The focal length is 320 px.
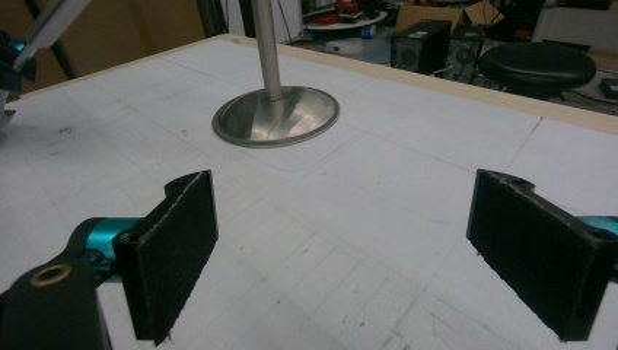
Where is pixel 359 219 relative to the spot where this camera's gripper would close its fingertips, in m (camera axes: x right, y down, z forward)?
(0.028, 0.026, 0.118)

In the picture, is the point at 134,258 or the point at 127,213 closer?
the point at 134,258

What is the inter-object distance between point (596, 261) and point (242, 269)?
17.9 centimetres

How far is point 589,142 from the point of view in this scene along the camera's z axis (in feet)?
0.922

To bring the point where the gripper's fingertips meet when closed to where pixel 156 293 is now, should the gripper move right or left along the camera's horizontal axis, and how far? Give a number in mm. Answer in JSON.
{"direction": "left", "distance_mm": 41}

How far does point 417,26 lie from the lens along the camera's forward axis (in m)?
1.626

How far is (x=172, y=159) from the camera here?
1.025 ft

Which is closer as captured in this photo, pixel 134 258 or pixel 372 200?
pixel 134 258

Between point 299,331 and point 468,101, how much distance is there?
31.5 centimetres

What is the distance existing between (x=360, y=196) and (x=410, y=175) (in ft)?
0.160

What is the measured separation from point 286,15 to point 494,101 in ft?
6.600

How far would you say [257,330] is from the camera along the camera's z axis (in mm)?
172

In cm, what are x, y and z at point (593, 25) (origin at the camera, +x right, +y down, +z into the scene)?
(130.1, -67.9, 144.0)

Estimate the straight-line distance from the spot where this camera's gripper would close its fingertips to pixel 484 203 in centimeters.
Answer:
4.8

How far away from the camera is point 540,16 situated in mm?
1511

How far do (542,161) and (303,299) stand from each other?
9.15 inches

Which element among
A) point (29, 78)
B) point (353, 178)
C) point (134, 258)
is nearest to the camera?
point (134, 258)

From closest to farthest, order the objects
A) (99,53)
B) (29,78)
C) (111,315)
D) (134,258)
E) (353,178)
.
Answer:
(134,258), (111,315), (353,178), (29,78), (99,53)

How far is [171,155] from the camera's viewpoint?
12.57 inches

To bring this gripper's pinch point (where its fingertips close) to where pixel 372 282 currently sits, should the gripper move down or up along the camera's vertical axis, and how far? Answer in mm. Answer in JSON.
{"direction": "down", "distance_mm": 58}

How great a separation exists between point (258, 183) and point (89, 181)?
0.163 m

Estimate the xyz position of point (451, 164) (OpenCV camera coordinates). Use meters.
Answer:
(0.123, -0.009, 0.272)

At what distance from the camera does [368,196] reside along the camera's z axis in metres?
0.249

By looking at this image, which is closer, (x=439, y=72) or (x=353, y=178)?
(x=353, y=178)

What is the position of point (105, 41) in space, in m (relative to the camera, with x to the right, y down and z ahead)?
(-0.939, -0.615, 1.454)

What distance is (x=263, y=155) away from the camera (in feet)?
1.003

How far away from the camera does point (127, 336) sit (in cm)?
17.5
